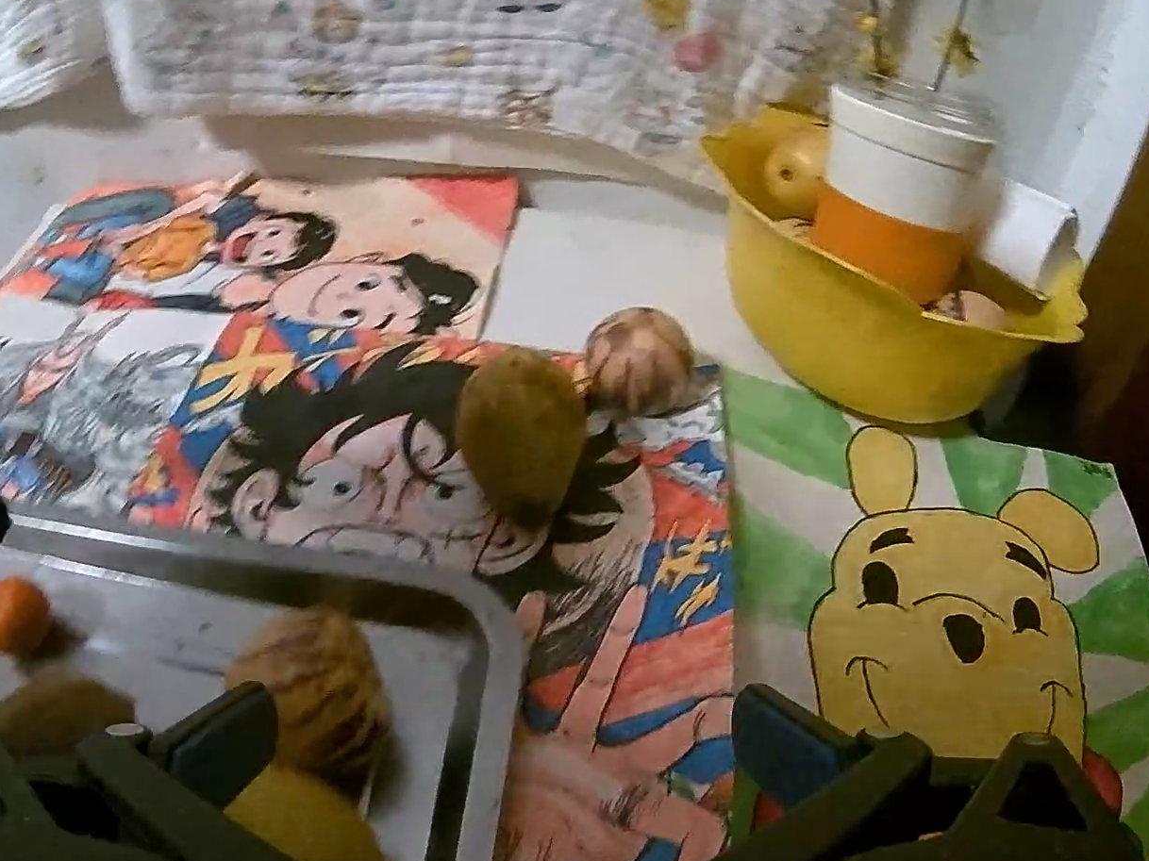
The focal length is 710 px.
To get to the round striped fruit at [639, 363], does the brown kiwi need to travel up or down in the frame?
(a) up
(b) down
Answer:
a
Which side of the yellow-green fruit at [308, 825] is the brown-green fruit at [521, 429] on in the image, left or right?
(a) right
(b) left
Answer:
a
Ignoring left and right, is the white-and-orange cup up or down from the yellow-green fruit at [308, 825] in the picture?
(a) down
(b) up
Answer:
b
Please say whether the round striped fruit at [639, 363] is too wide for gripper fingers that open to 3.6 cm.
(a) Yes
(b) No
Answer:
a
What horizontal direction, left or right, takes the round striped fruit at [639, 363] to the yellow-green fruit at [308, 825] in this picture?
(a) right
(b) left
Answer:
b
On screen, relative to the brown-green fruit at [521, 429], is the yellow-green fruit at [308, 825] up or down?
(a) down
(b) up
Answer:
a
